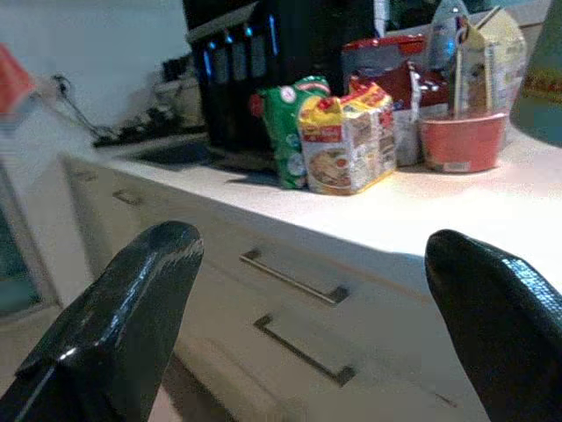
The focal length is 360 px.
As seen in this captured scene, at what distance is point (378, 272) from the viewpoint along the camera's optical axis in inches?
14.21

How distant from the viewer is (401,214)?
1.369ft

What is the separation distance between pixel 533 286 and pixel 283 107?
49.4 cm

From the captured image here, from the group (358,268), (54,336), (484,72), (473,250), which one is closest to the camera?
(54,336)

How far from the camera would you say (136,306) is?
0.211ft

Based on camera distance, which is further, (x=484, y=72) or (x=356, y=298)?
(x=484, y=72)

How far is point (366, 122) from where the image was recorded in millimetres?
497

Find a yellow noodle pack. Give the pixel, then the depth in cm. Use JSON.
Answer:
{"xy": [348, 144], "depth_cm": 47.7}

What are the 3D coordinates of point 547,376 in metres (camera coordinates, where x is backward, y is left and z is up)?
(-0.060, -0.045, -0.028)

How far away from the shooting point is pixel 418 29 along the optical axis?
708 mm

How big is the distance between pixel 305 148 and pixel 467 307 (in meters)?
0.454

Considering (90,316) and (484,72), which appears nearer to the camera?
(90,316)

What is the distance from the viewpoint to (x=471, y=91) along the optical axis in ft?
1.948

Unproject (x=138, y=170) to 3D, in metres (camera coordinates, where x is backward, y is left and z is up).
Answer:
(-0.901, 0.369, 0.106)

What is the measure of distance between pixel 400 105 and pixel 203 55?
425mm

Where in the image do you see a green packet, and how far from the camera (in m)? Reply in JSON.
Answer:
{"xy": [286, 127], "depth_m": 0.537}

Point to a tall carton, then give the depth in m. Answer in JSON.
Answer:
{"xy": [492, 56], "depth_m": 0.559}

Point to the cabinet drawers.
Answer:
(293, 303)

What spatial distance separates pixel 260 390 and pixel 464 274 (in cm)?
74.3

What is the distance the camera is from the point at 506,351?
69 mm

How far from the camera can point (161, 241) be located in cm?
8.0

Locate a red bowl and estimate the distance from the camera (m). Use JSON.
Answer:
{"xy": [462, 141], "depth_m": 0.511}
